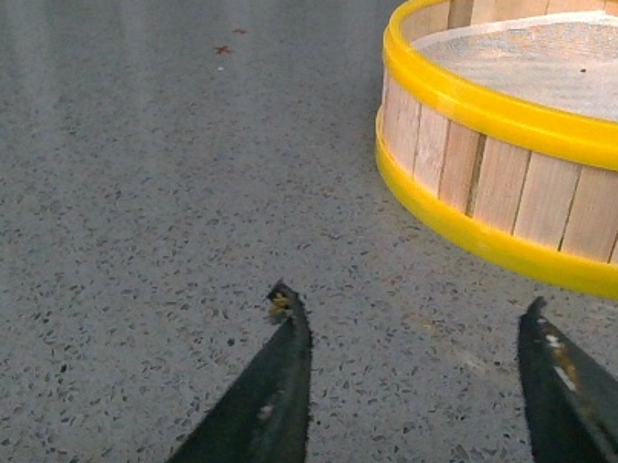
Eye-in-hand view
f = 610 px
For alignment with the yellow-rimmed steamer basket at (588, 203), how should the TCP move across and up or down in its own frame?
7.3 cm to the right and 3.7 cm down.

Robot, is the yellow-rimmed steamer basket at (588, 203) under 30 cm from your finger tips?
Yep.

